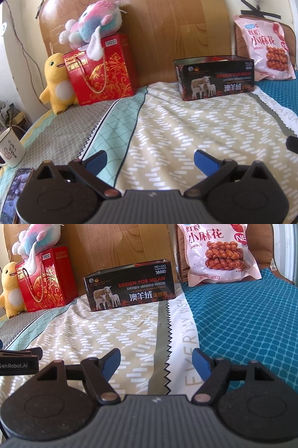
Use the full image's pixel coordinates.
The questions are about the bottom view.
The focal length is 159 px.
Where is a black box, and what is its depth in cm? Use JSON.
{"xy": [131, 288], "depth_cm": 34.3}
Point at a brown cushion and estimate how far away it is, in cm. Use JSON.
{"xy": [263, 241], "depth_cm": 43.4}
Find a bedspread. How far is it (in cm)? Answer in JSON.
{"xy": [117, 330], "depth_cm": 25.6}
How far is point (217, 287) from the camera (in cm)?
34.3
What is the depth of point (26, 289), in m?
0.438
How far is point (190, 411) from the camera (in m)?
0.048
